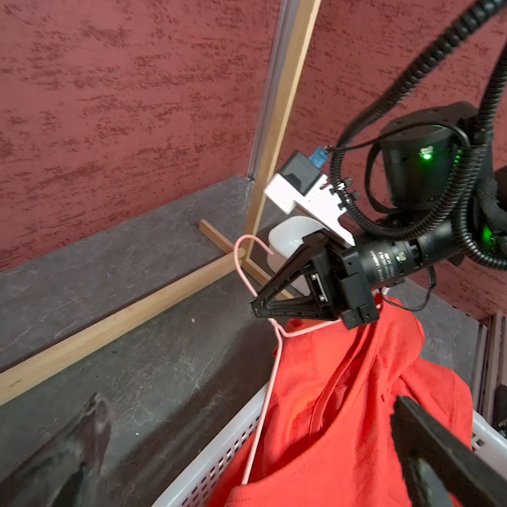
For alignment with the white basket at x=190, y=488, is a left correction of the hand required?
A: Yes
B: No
A
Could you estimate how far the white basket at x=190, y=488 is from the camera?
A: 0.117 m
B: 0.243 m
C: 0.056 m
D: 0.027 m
B
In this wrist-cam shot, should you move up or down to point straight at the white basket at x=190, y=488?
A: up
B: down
B
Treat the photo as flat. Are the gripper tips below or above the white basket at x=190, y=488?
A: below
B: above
B
